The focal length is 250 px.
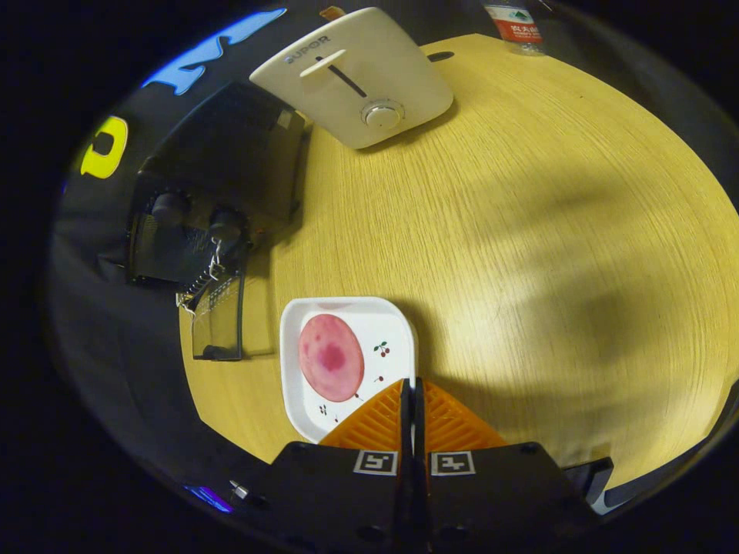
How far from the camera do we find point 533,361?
113 millimetres

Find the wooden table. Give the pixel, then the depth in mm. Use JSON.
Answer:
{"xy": [521, 253], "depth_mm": 132}

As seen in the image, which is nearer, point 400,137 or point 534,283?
point 534,283

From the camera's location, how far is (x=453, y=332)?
0.484ft

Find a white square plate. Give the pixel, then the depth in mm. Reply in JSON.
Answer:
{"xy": [390, 338], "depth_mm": 170}

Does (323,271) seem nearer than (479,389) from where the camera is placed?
No

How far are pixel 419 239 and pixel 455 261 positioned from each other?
3.4 centimetres

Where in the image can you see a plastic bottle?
(516, 27)

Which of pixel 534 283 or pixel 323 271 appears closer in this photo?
pixel 534 283

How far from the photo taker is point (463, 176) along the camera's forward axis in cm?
16.9

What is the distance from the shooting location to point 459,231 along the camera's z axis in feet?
0.53

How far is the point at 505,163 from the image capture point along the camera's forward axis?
15.1 centimetres

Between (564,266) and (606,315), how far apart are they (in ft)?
0.14

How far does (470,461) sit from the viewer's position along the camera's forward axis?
0.176 feet

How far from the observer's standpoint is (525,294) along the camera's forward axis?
126 millimetres

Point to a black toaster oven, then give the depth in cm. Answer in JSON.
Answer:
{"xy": [218, 185], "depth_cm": 19.1}

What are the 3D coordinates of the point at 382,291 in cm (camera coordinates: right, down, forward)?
(0.9, 1.2, 18.8)

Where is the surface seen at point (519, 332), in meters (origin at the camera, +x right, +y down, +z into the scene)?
(0.085, 0.036, 0.123)

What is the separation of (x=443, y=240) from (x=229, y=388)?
424mm

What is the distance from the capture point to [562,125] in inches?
4.89

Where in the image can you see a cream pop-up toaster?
[356,76]
